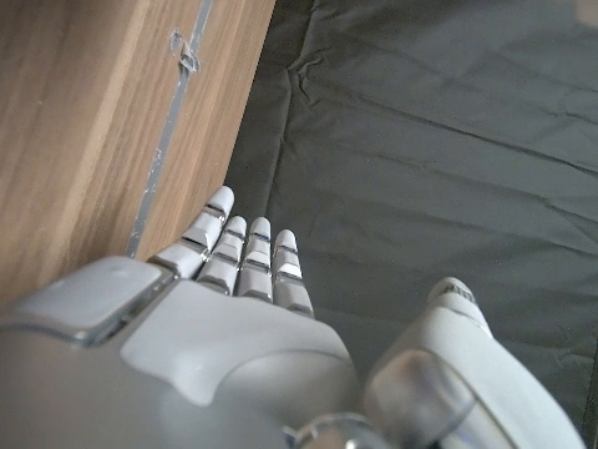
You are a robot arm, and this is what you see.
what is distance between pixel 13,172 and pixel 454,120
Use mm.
659 millimeters.

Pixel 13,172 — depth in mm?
114 millimeters.

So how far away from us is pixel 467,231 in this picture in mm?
568 millimeters.

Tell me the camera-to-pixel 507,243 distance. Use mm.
578 millimeters.

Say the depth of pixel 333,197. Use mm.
533 millimeters.

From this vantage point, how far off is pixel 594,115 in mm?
622 millimeters.

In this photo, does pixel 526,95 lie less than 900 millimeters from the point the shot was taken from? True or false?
True.

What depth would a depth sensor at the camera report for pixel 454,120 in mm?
578 millimeters.

